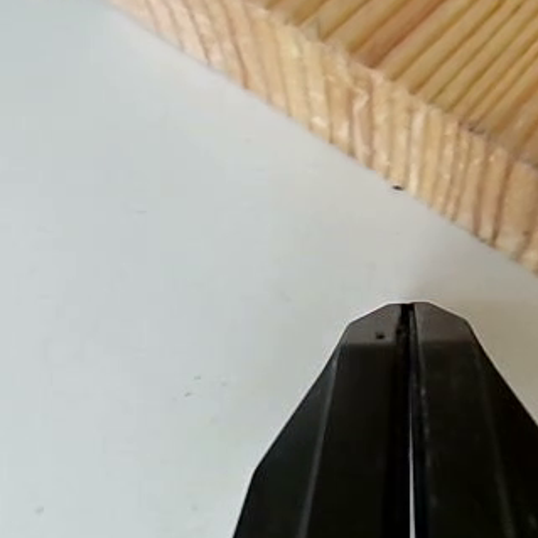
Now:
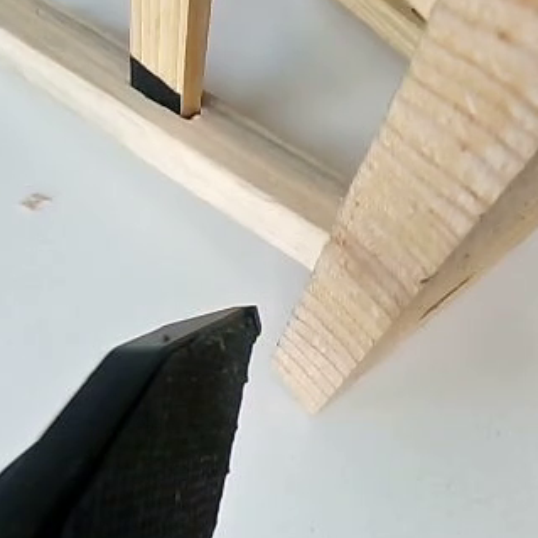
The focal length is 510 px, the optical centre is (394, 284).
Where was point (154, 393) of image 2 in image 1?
on the gripper
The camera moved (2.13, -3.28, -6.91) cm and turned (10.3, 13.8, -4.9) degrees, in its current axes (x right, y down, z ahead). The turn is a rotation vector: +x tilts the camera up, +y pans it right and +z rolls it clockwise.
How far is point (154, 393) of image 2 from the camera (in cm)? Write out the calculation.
In image 1: it moves with the camera, so can't triangulate
Depth ≈ 6.5 cm
